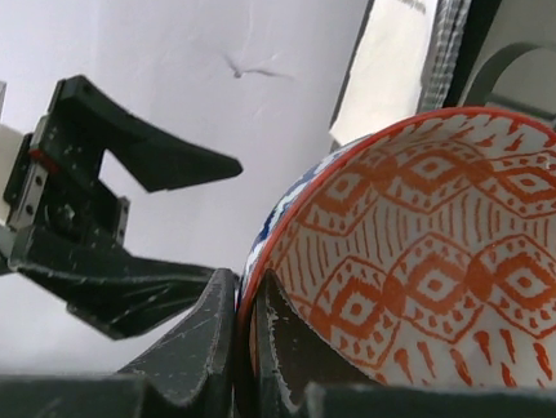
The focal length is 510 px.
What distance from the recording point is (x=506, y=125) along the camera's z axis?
14.8 cm

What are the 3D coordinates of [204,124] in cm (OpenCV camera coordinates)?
(-9.5, -10.9, 64.9)

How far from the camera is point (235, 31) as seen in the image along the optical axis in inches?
23.46

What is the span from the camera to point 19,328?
76.2cm

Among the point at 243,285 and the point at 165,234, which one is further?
the point at 165,234

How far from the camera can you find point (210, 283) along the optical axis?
0.417ft

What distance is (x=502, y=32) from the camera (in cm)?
34.6

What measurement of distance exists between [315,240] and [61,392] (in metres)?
0.129

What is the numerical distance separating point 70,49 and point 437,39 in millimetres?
411

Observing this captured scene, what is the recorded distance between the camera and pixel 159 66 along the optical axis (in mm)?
599

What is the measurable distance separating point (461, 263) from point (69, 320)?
0.727 meters

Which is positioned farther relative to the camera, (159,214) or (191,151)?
(159,214)

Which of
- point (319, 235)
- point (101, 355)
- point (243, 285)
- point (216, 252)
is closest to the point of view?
point (243, 285)

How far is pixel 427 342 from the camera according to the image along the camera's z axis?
0.569ft

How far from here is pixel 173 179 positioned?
35.6cm

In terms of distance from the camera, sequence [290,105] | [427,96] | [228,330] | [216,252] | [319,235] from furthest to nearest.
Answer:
[216,252] > [290,105] > [427,96] > [319,235] > [228,330]

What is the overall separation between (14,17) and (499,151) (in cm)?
55.7

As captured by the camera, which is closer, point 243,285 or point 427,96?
point 243,285

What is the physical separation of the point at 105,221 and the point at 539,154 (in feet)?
0.865

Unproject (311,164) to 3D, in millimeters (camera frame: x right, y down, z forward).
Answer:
(46, -62, 707)

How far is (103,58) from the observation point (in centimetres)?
58.2

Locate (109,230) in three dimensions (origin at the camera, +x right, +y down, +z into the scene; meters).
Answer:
(-0.113, 0.014, 0.334)

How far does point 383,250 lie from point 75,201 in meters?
0.209
